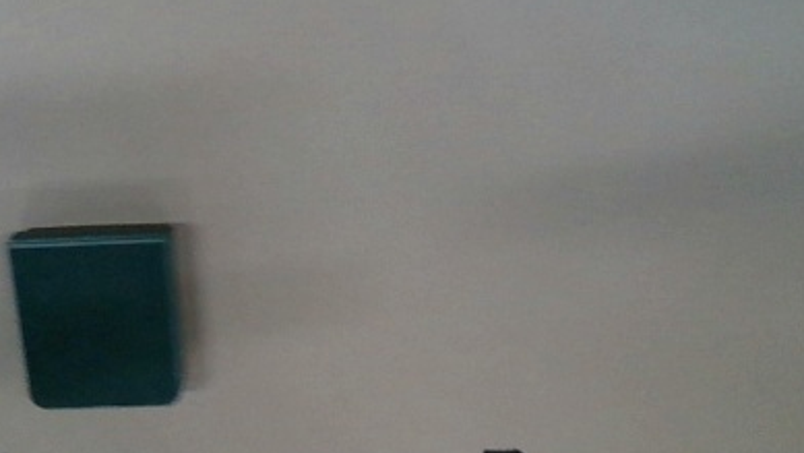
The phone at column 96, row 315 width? Something like 7.8 cm.
